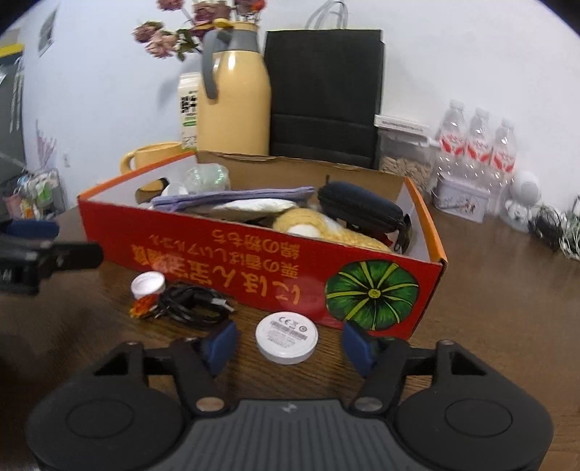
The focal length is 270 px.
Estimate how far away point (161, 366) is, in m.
0.081
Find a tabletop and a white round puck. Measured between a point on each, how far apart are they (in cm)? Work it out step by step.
Tabletop: at (489, 319), depth: about 20.0 cm
White round puck: at (286, 341), depth: about 16.5 cm
Difference across the image: about 19.1 cm
Depth difference = 20.0 - 16.5 = 3.5 cm
Distance = sqrt(difference across the image^2 + depth difference^2) = sqrt(19.1^2 + 3.5^2) = 19.4 cm
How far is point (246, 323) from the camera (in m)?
0.187
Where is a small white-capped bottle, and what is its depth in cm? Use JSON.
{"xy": [146, 287], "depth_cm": 19.6}
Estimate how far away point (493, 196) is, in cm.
45.0
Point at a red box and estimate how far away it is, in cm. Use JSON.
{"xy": [253, 279], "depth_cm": 18.3}
